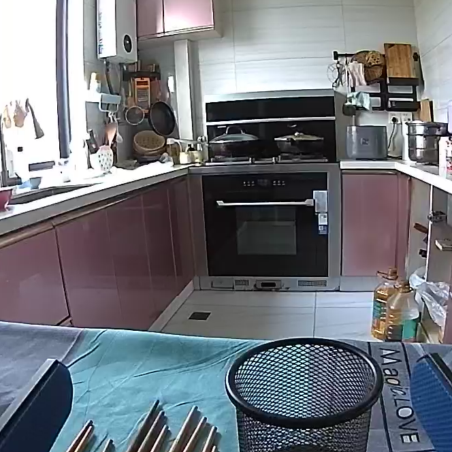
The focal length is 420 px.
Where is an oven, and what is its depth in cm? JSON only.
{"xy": [271, 228], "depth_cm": 237.7}
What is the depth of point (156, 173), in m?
2.027
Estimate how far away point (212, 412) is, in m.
0.321
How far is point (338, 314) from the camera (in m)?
2.103
